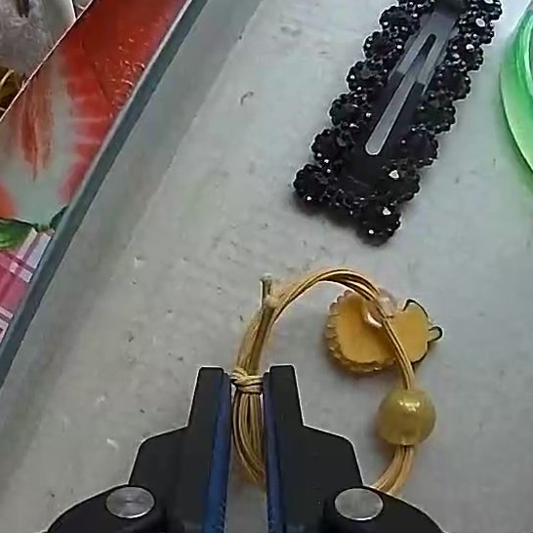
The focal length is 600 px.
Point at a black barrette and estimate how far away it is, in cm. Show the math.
Location: (408, 81)
Endpoints: (348, 73), (448, 127)
Span in pixels = √((448 - 348)² + (127 - 73)²) = 114 px
True span ≈ 2.9 cm
Depth = focal length × true span / span in pixels = 600 × 2.9 / 114 = 15.3 cm
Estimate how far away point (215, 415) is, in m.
0.10
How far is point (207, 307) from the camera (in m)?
0.15
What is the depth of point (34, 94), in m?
0.14
